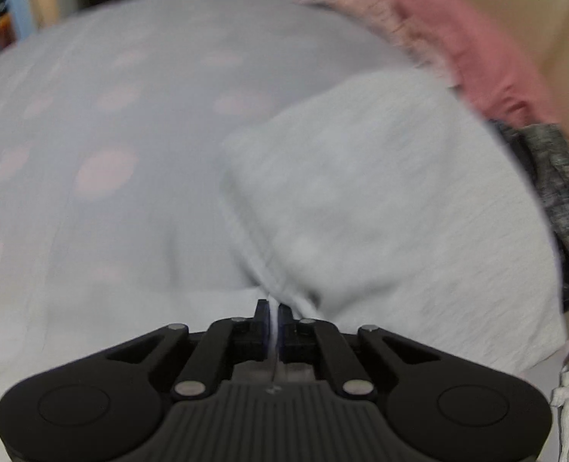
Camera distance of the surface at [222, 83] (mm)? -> Maybe 308 mm.
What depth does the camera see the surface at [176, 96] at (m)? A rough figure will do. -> The depth is 0.29 m.
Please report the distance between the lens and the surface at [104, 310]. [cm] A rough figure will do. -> Around 16 cm.
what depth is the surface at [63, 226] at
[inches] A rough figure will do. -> Estimated at 7 in.
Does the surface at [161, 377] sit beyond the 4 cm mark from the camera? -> yes
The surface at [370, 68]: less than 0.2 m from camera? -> no
